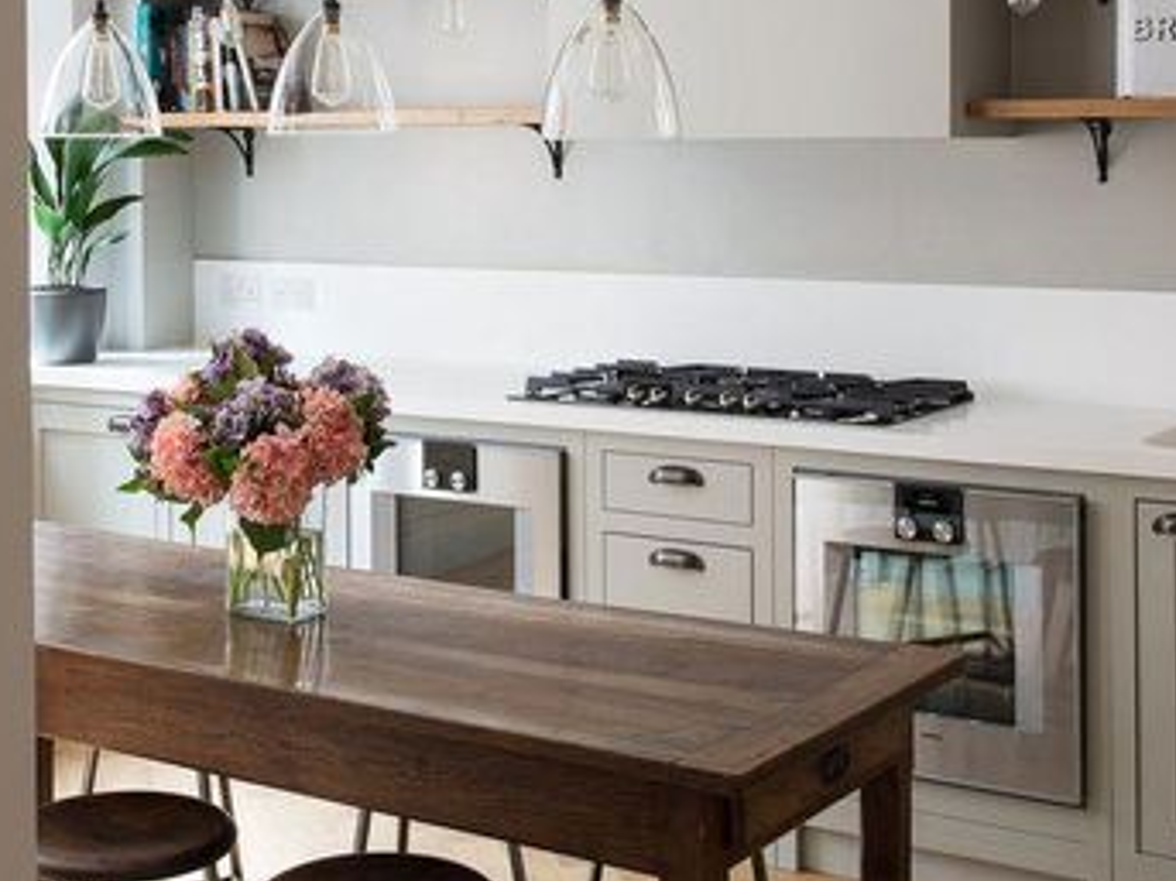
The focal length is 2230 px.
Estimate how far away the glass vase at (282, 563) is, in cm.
352.5
